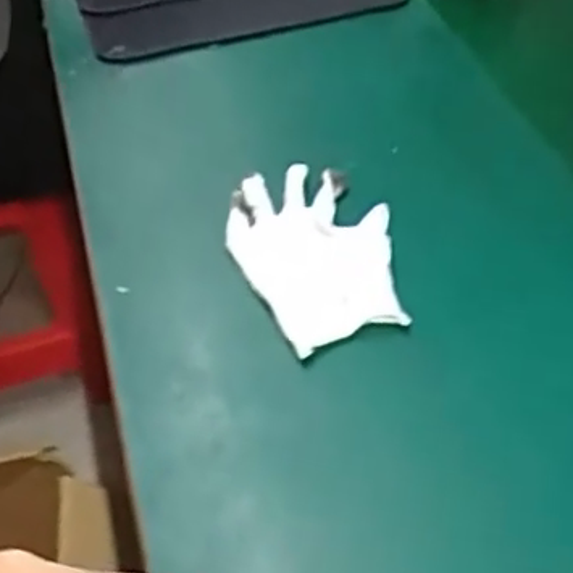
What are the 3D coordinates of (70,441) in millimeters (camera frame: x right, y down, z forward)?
(-331, 237, 1363)

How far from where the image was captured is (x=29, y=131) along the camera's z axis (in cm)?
108.9

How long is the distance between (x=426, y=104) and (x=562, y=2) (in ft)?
0.94

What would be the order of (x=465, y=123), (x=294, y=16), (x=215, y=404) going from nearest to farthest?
(x=215, y=404), (x=465, y=123), (x=294, y=16)

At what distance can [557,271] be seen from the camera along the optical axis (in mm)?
598

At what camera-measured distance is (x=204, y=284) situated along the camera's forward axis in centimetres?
58.9

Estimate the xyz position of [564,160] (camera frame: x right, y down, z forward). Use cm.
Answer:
(19.9, -9.1, 66.0)

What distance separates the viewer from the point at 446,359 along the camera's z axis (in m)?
0.55

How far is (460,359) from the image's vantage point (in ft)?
1.80

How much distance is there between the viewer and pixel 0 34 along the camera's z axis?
1.00 meters

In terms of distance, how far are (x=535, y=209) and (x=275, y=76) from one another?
257 mm

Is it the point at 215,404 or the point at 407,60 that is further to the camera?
the point at 407,60

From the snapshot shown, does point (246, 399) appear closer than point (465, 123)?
Yes

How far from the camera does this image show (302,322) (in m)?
0.56

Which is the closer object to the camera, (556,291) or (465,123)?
(556,291)

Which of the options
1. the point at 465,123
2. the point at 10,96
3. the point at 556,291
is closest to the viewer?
the point at 556,291

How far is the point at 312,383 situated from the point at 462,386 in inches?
3.46

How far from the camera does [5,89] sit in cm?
106.6

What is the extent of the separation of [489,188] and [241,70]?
251 mm

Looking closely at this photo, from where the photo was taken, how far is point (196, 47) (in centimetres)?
79.0

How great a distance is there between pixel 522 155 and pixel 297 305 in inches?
8.53

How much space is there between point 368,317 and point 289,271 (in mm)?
62

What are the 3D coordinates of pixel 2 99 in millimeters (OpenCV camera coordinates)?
(-343, -226, 1072)
